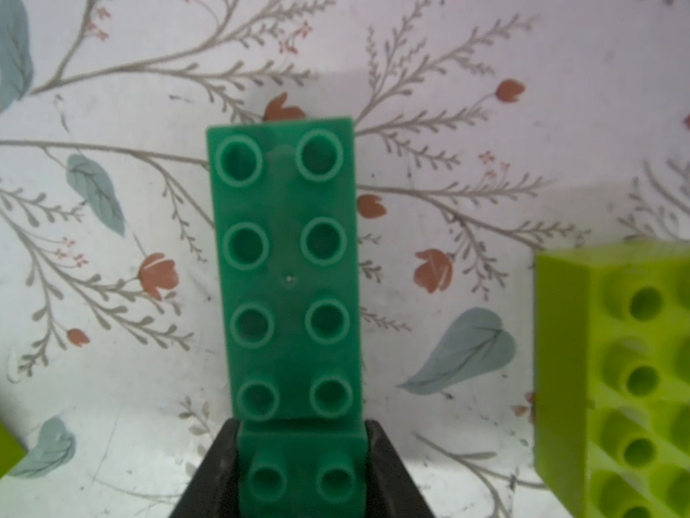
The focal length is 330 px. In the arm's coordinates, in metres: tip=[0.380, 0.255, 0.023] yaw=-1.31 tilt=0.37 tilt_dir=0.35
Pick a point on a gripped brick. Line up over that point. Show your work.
Gripped brick: pixel (302, 479)
Going straight down, the gripper lands at: (305, 441)
Gap right in the image ≈ 0.001 m
Gap up in the image ≈ 0.002 m
Image right, in the arm's axes = (cos(yaw), sin(yaw)) = (cos(-1.31), sin(-1.31)) = (0.258, -0.966)
Image up, in the arm's axes = (-sin(yaw), cos(yaw)) = (0.966, 0.258)
Move = gap right × image right + gap up × image up = 0.001 × (0.258, -0.966) + 0.002 × (0.966, 0.258) = (0.002, 0.000) m
Target = tip + move = (0.380, 0.255) + (0.002, 0.000) = (0.382, 0.255) m
Distance to move = √(0.002² + 0.000²) = 0.002 m
Lined up before the move (within 0.02 m)? 0.002 < 0.02, so yes
